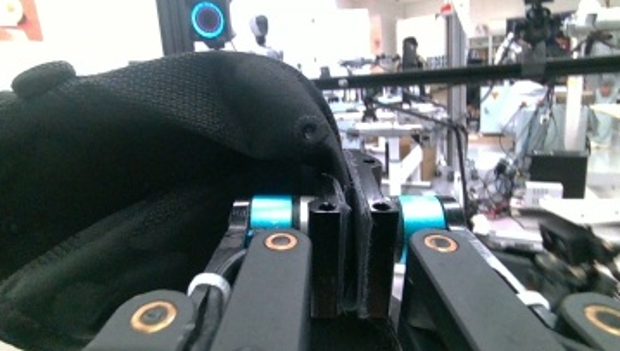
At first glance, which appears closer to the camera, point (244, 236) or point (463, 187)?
point (244, 236)

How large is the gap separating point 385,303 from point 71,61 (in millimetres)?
3644

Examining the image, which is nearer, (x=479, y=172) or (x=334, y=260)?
(x=334, y=260)

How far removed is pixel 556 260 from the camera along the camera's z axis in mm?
335

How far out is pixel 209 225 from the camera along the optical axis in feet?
0.370

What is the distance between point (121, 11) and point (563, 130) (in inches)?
145.15

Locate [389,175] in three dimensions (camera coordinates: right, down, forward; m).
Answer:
(0.558, -0.001, 2.660)

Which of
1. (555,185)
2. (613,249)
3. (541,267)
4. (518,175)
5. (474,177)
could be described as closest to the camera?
(613,249)

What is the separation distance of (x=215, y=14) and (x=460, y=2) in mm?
1127

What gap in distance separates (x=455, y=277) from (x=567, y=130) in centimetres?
297.5

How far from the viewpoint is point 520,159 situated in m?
2.806

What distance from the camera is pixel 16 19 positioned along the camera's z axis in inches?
104.20

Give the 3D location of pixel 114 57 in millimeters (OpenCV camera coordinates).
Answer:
(-1761, -1059, 3276)

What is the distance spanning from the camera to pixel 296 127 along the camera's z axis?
0.091m

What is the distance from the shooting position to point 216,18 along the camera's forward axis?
1038 millimetres

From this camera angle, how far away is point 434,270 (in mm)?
66

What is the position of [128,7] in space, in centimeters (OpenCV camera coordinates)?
(-167.2, -154.4, 333.4)

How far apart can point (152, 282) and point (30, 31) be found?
352.7cm

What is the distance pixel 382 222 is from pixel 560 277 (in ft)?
1.026

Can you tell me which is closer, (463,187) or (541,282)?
(541,282)

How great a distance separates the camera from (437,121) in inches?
59.37

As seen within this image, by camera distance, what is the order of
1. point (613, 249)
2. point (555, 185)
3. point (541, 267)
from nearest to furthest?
point (613, 249), point (541, 267), point (555, 185)

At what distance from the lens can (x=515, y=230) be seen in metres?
2.344
